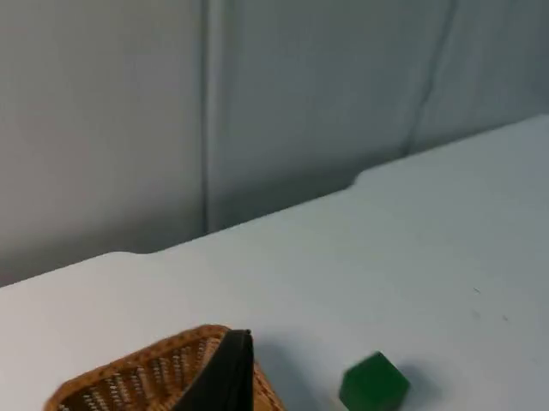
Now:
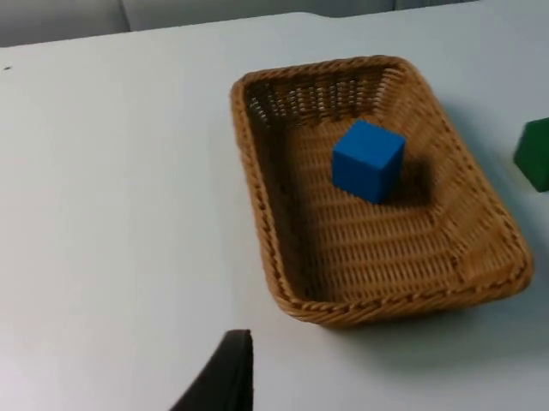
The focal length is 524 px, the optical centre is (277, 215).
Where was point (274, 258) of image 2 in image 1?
out of view
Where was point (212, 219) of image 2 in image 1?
out of view
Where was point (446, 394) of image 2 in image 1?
out of view
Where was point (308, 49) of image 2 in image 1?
[120, 300]
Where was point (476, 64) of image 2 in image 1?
[286, 286]
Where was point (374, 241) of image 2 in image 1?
out of view
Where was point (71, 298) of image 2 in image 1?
out of view
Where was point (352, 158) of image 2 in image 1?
out of view
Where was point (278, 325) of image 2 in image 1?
out of view
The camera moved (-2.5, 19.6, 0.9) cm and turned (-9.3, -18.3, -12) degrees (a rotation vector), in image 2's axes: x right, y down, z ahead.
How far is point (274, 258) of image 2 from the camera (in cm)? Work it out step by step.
In image 1: out of view, so can't triangulate
Estimated depth ≈ 40.6 cm
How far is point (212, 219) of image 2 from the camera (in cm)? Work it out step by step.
In image 1: out of view, so can't triangulate
Estimated depth ≈ 51.8 cm
